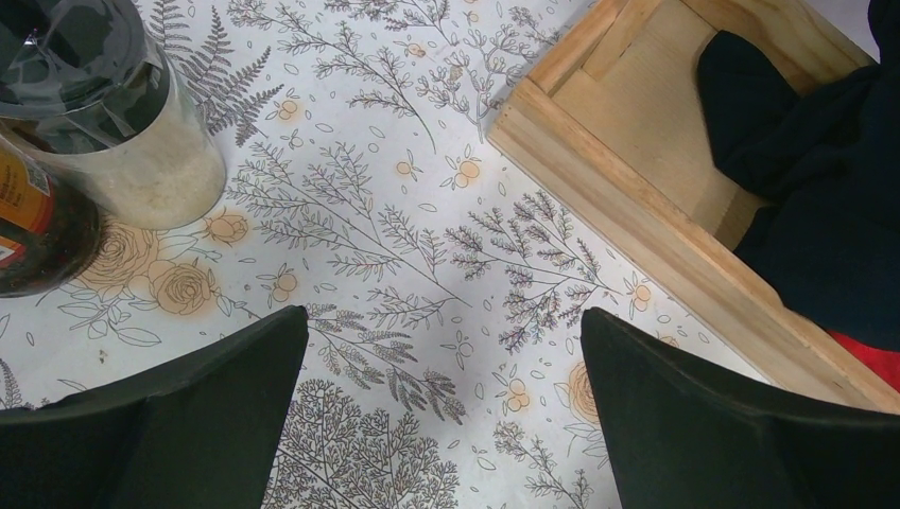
Is the dark garment at (808, 148) on the gripper's right or left side? Tell me briefly. From what I can see, right.
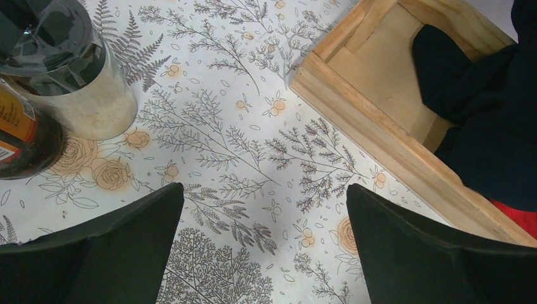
Is the dark garment at (480, 93) on the gripper's right or left side? Tell me briefly. From what I can see, right.
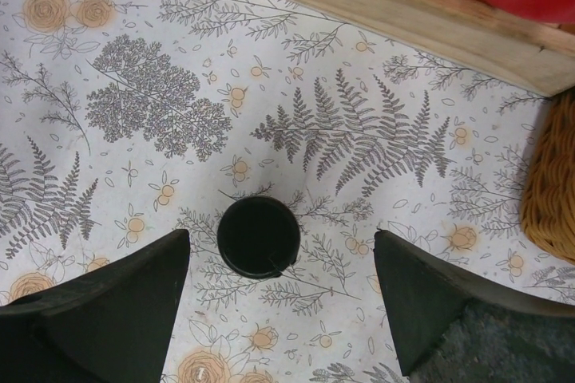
Is the wicker basket at (569, 199) on the gripper's right or left side? Tell me briefly. From what I can see, right.
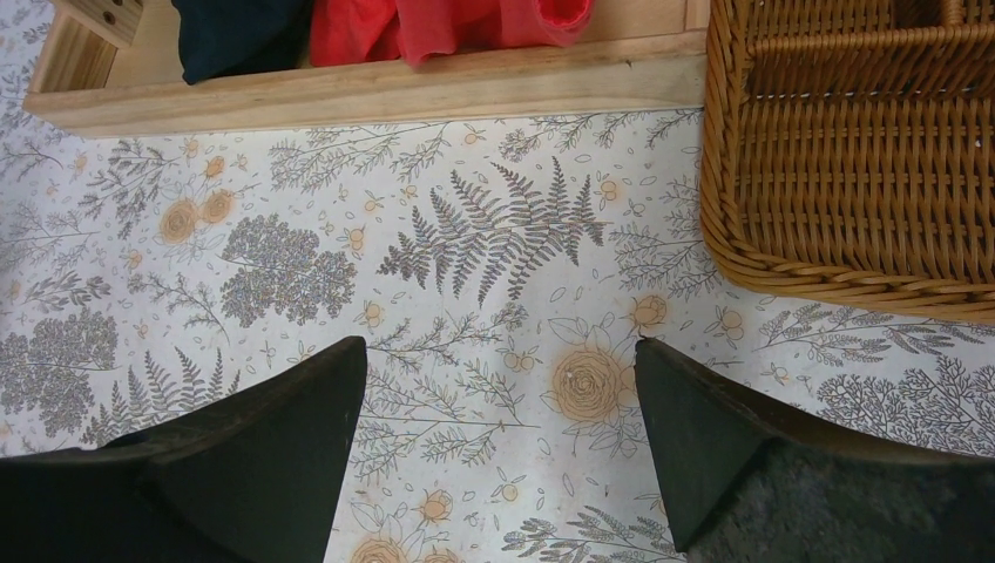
Is the wicker basket at (847, 170) on the gripper's right or left side? Tell me briefly. From what I can see, right.
